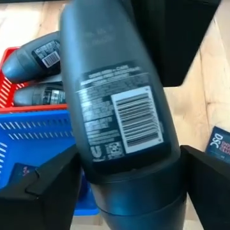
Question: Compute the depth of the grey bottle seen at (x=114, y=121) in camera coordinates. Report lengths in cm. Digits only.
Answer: 7.8

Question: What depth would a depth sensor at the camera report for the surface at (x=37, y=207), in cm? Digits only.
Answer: 5.6

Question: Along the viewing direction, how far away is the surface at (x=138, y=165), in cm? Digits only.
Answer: 7.9

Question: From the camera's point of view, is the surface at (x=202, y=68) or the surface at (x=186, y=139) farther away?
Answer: surface at (x=202, y=68)

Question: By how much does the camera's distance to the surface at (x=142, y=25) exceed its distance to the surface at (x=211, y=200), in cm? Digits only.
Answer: 2.0

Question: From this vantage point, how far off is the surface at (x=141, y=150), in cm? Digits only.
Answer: 7.8

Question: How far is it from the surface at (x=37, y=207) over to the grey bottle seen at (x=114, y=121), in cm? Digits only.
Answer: 3.8

